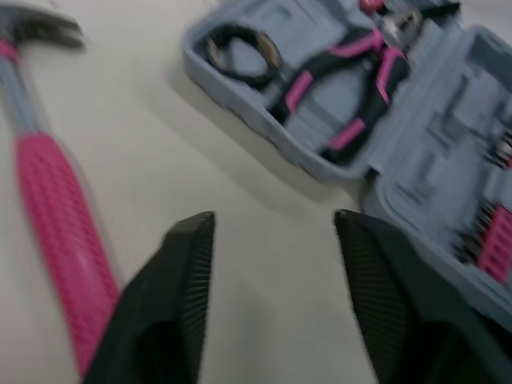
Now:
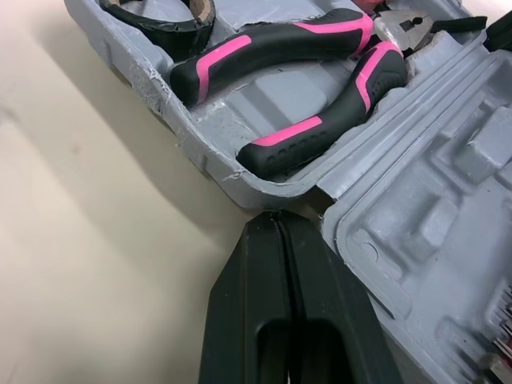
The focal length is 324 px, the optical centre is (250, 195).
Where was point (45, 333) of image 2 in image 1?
[167, 151]
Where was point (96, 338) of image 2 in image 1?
[191, 152]
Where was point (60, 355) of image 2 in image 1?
[177, 159]
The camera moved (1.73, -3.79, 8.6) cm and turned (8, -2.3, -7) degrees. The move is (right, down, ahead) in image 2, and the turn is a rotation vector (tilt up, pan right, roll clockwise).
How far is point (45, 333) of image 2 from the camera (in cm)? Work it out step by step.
In image 1: (167, 151)
Lens distortion: small
Corrected for the turn = (167, 151) rotated by (-8, 2.3, 7) degrees = (185, 188)
Disparity in y = 188 - 333 = -145 px
Pixels from centre = 188 - 195 = -7 px
Depth = (focal length · move down - pixels from centre · move ahead) / disparity = (324 · (-3.79) - (-7) · 8.6) / (-145) = (-1227.96 - (-60.2)) / (-145) = -1167.76 / (-145) = 8.1 cm
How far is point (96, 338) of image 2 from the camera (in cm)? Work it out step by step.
In image 1: (191, 152)
Lens distortion: small
Corrected for the turn = (191, 152) rotated by (-8, 2.3, 7) degrees = (208, 192)
Disparity in y = 192 - 338 = -146 px
Pixels from centre = 192 - 195 = -3 px
Depth = (focal length · move down - pixels from centre · move ahead) / disparity = (324 · (-3.79) - (-3) · 8.6) / (-146) = (-1227.96 - (-25.8)) / (-146) = -1202.16 / (-146) = 8.2 cm
